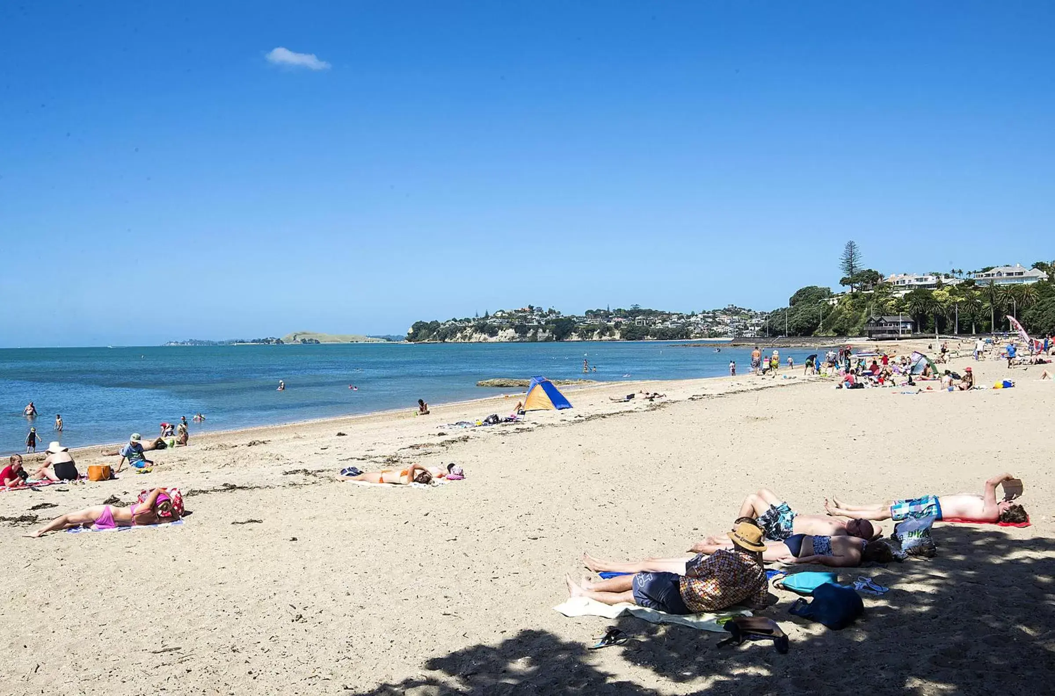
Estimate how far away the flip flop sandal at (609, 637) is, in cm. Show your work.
Edges: (615, 626), (596, 649)
Actual size ≈ 21.6 cm
Size in the image = √((615 − 596)² + (649 − 626)²) = 30 px
Focal length ≈ 700 px
Depth = focal length × actual size ÷ size in the image = 700 × 21.6 ÷ 30 = 504.0 cm
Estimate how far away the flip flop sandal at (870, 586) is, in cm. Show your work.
Edges: (853, 581), (888, 591)
Actual size ≈ 29.4 cm
Size in the image = √((888 − 853)² + (591 − 581)²) = 36 px
Depth = focal length × actual size ÷ size in the image = 700 × 29.4 ÷ 36 = 571.7 cm
